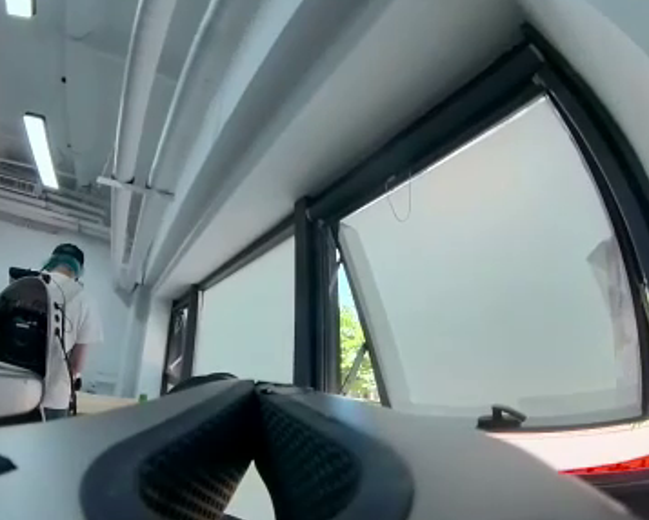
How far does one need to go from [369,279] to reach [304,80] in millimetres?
694

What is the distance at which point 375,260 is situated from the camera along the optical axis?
3.293 feet

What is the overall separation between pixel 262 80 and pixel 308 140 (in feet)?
0.89

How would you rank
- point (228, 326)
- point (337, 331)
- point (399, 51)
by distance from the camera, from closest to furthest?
1. point (399, 51)
2. point (337, 331)
3. point (228, 326)

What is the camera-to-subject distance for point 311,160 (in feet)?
2.94

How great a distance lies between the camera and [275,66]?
74.1 centimetres

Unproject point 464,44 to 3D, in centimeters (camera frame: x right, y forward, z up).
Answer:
(36.0, 53.8, 49.0)

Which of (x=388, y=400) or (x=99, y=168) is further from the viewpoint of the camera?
(x=99, y=168)

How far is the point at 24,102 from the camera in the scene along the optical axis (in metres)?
1.50

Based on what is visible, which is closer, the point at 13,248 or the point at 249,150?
the point at 249,150

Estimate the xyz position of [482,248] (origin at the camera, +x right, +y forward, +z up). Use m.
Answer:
(0.435, 0.741, 0.028)

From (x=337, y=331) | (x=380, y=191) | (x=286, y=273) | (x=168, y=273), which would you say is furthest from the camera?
(x=168, y=273)

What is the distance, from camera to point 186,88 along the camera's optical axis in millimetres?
747

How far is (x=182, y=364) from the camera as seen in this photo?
211.1 centimetres

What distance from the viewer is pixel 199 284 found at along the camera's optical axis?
2.24m

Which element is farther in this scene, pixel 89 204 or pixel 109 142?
pixel 89 204

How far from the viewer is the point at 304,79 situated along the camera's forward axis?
2.327ft

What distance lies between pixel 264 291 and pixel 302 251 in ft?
1.78

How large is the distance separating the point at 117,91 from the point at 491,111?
282.5cm

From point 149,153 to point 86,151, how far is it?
45.61 inches

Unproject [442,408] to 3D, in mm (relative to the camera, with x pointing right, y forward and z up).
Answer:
(393, 838, -468)

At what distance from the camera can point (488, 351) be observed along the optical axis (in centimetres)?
74.2

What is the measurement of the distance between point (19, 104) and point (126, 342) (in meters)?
3.19
